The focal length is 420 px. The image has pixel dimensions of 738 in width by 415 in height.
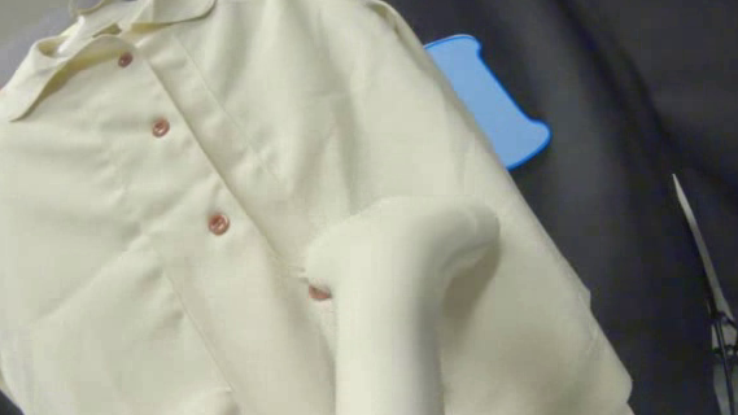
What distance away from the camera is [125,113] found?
0.292 meters

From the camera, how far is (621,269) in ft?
2.089

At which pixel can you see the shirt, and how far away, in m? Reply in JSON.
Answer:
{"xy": [235, 243], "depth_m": 0.260}

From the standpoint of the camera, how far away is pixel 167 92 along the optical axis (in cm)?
30.4

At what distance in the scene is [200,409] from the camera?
21.2 cm

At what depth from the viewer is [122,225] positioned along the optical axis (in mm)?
260

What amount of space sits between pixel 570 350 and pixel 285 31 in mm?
350

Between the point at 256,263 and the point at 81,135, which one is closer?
the point at 256,263

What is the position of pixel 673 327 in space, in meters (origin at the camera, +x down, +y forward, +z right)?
(0.243, 0.650, 0.603)

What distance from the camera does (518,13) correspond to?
76.5cm

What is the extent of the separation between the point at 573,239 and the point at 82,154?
2.246ft

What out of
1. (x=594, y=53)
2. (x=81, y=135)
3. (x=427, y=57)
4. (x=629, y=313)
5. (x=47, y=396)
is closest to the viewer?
(x=47, y=396)

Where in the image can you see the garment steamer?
(392, 411)

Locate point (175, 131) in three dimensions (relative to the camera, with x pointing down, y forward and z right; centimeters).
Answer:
(-7.0, 29.0, -14.2)

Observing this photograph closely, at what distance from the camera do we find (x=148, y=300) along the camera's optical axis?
0.241 metres

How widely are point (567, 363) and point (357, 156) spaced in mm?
206

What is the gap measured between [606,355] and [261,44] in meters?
0.375

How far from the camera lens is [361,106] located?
29.9 centimetres

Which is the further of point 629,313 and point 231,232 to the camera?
point 629,313
